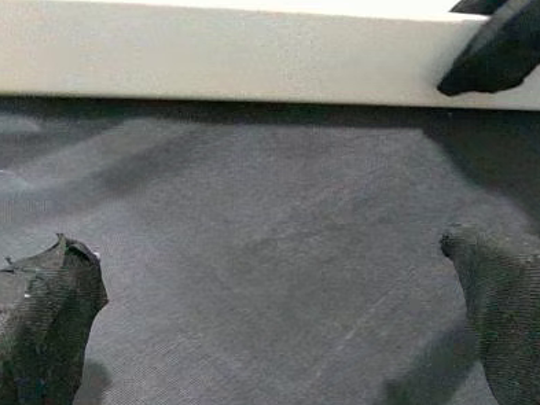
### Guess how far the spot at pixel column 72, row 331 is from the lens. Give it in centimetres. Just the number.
8.6

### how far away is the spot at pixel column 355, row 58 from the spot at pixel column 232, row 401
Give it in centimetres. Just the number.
11.1

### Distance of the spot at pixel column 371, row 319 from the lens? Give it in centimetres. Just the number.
16.1

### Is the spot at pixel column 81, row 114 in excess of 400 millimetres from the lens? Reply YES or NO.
NO

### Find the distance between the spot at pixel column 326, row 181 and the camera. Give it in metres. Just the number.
0.195

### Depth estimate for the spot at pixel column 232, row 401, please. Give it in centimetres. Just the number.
13.5

